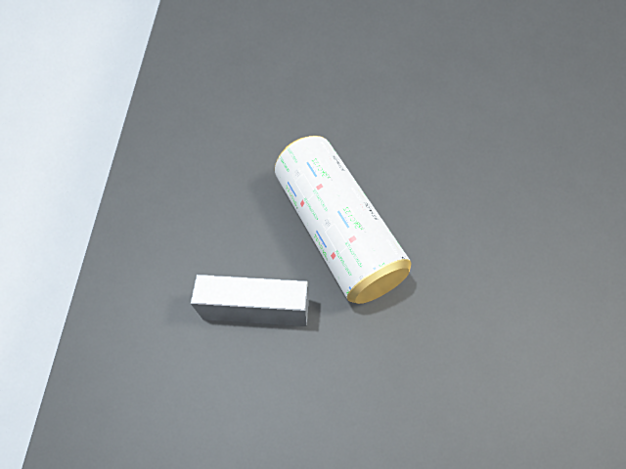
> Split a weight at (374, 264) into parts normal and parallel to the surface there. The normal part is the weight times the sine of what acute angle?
79 degrees
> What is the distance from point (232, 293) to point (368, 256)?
0.10 meters
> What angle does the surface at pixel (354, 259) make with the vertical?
58 degrees
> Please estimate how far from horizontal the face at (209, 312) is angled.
90 degrees
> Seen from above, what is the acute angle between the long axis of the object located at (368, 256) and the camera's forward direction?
26 degrees
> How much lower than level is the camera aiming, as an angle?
61 degrees
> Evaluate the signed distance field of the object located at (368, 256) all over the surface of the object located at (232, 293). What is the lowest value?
0.02 meters
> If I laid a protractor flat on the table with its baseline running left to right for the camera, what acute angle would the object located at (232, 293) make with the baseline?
4 degrees
